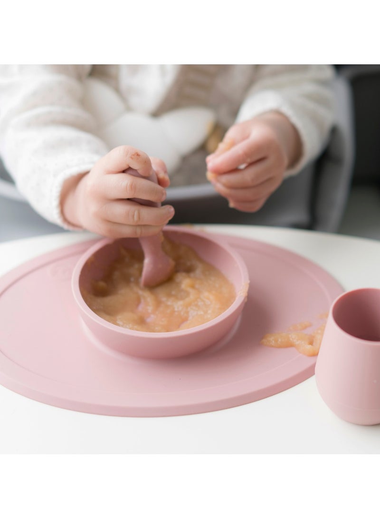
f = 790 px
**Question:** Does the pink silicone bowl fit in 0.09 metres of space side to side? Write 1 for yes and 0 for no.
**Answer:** 0

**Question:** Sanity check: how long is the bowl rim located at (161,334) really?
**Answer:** 0.119 metres.

